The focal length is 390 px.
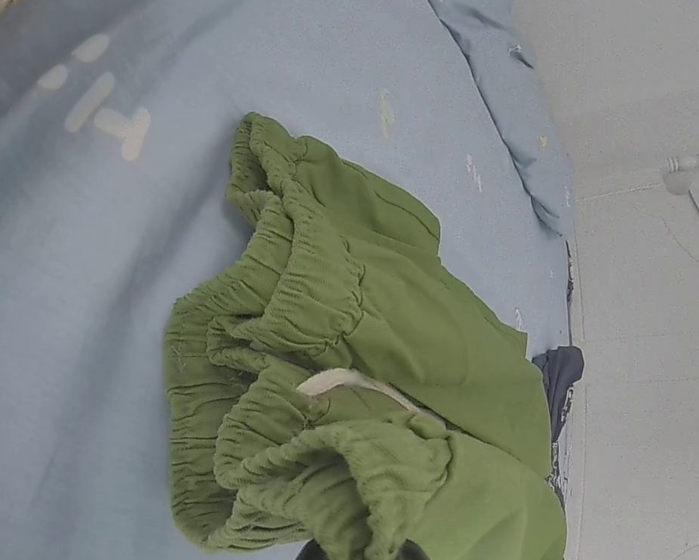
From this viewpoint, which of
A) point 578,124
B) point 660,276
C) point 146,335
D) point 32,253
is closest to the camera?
point 32,253

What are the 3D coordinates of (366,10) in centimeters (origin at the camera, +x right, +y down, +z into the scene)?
(1.3, -23.7, 31.3)

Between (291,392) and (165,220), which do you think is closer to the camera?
(291,392)

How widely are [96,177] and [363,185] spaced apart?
13.6 centimetres

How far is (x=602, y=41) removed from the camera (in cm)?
129.1

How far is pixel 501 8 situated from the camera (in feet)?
1.986

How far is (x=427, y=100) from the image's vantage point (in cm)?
38.5

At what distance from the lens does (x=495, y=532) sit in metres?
0.112

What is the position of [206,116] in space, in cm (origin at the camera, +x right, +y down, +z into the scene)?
(-6.2, -7.2, 16.1)

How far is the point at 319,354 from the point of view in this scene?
0.123 metres

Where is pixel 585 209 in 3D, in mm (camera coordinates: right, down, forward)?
(809, -263, 1226)

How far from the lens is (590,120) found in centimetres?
153.6

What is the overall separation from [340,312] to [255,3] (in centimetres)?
19.0

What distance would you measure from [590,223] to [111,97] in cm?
139.3

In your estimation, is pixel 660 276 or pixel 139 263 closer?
pixel 139 263

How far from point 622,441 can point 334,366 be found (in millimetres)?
1012

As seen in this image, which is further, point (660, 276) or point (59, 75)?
point (660, 276)

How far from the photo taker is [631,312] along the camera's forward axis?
3.100 feet

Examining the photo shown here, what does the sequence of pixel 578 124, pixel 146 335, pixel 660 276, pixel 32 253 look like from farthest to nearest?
pixel 578 124
pixel 660 276
pixel 146 335
pixel 32 253

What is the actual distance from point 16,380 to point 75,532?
0.050 metres

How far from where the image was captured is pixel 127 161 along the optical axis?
5.05 inches

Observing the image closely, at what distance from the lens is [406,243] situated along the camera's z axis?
23.8 centimetres

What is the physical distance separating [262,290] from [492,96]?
63.3 centimetres
